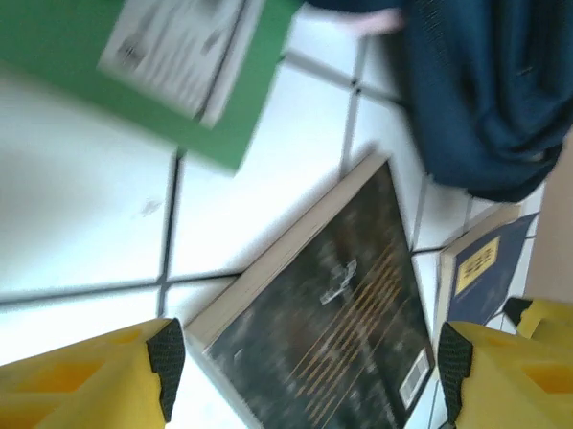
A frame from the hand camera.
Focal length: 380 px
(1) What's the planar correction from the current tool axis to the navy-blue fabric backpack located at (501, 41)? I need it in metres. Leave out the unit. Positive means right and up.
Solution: [+0.091, +0.061]
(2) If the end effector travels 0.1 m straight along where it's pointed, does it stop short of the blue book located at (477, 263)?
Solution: Yep
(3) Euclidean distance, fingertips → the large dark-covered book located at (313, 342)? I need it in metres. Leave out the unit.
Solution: 0.105
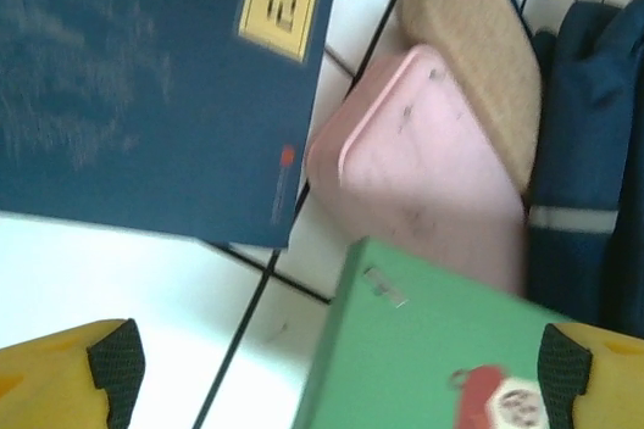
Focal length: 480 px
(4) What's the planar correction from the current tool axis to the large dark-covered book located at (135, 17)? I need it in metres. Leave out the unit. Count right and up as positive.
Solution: [-0.066, +0.047]
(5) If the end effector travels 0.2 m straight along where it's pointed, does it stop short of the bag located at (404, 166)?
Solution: Nope
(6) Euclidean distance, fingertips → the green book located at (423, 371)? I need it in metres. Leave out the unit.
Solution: 0.074
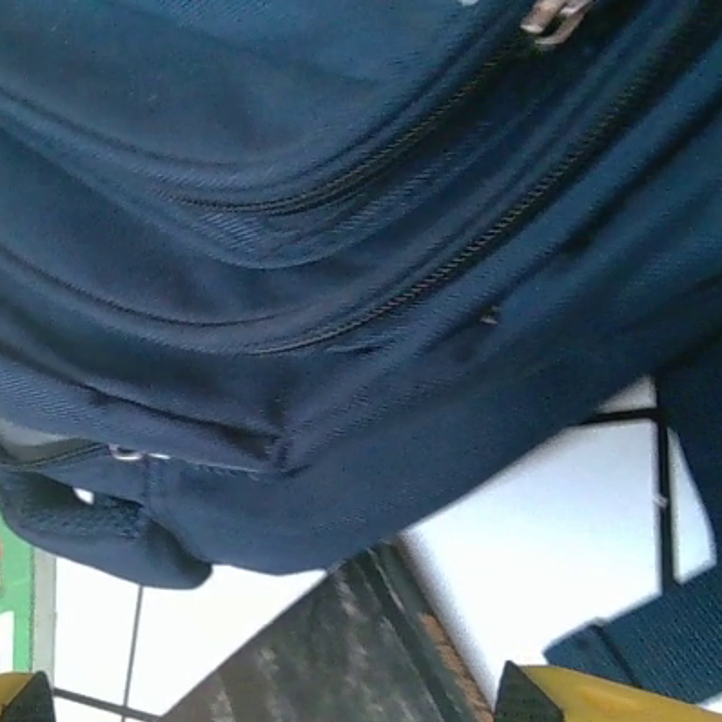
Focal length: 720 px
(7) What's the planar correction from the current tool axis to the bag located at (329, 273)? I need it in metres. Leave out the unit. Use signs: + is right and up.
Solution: [+0.012, +0.038]
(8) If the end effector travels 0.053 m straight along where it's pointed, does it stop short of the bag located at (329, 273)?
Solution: Yep
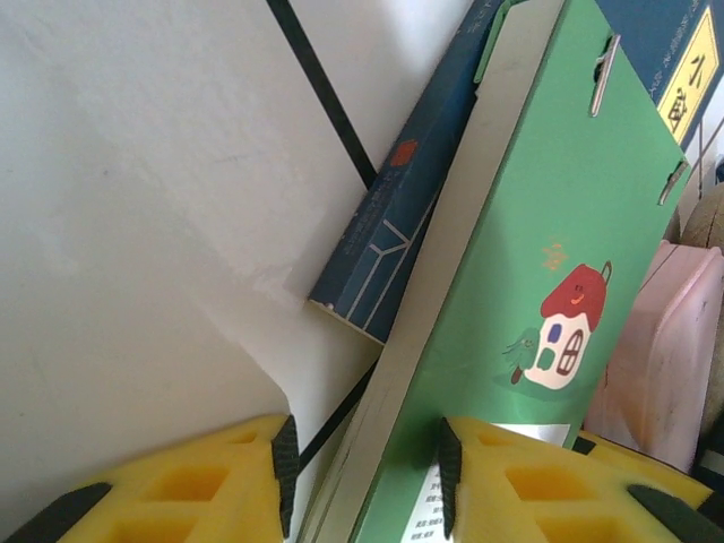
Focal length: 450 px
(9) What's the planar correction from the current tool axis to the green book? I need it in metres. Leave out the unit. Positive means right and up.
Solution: [+0.041, +0.045]
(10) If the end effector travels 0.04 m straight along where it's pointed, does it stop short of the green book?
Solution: Nope
